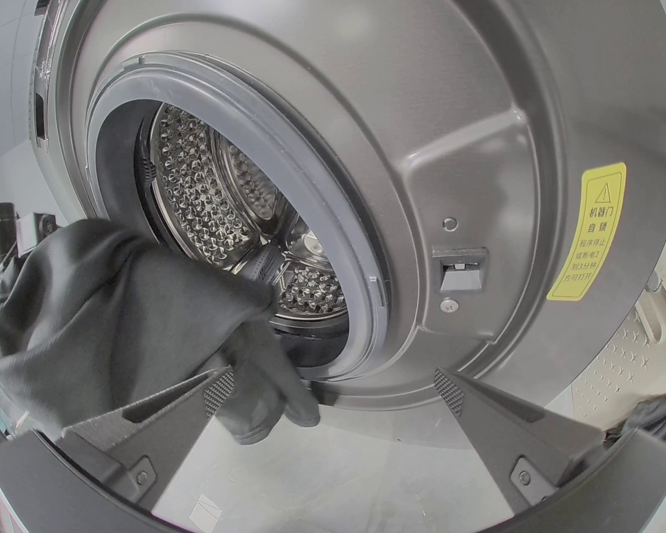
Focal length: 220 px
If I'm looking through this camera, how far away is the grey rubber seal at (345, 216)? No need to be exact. ~0.08 m
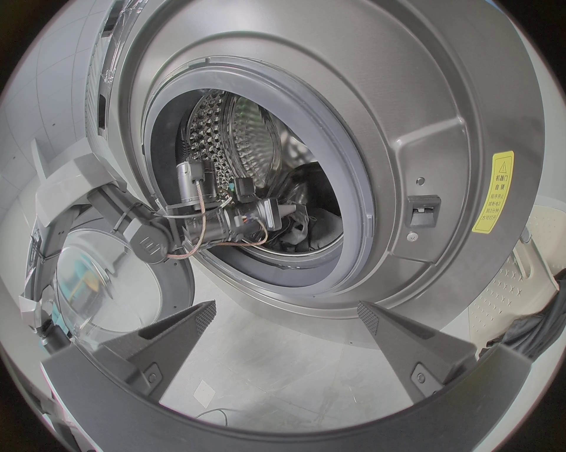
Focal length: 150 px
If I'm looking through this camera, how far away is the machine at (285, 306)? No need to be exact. ~0.29 m
